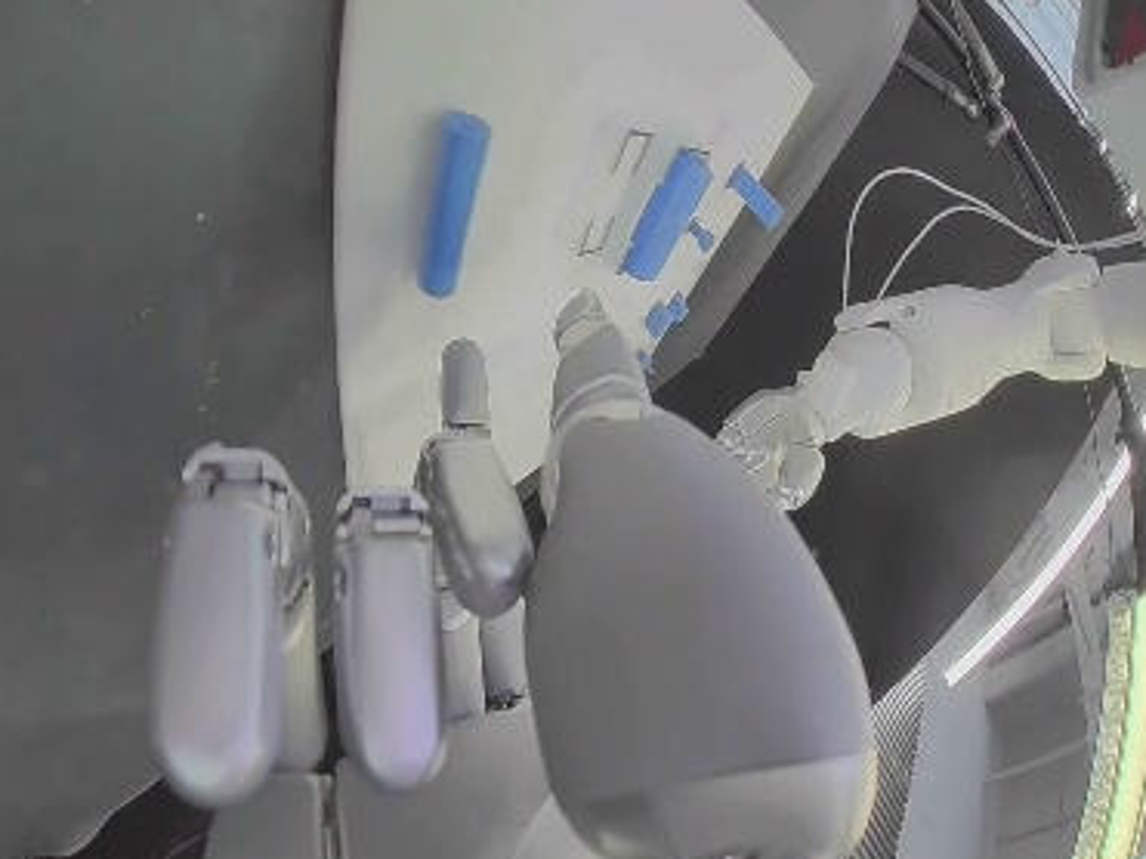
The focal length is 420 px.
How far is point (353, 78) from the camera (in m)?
0.078
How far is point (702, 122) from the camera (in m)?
0.197
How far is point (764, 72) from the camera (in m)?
0.203
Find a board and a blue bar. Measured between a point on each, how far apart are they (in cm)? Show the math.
Board: at (443, 29), depth ≈ 8.4 cm
Blue bar: at (455, 202), depth ≈ 11.3 cm
Gap across the image ≈ 2.8 cm
Depth gap = 11.3 - 8.4 = 2.9 cm
Distance = √(gap across the image² + depth gap²) = √(2.8² + 2.9²) = 4.0 cm
